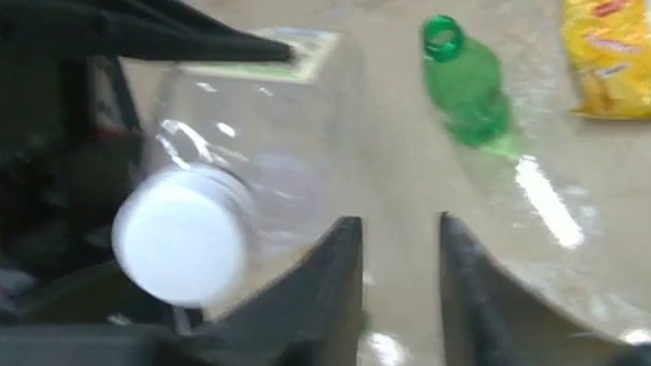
A cursor meant for the green bottle at (x=462, y=71) was placed on the white cap at (x=180, y=229) by mistake. Which direction, as seen in this photo, corrects it: right or left? Answer in JSON.
Answer:
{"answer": "right"}
To guide a person at the camera from the green bottle at (x=462, y=71) to the white cap at (x=180, y=229), do I say go left or right? Answer in JSON.
Answer:
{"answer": "left"}
If the camera fired its flash, would the green bottle at (x=462, y=71) catch more of that light than the white cap at (x=180, y=229)? Answer in JSON.
Answer:
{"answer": "no"}
Rejecting the object shown higher in the frame, which of the white cap at (x=180, y=229) or the green bottle at (x=462, y=71) would be chosen? Answer in JSON.
Answer:
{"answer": "the white cap"}
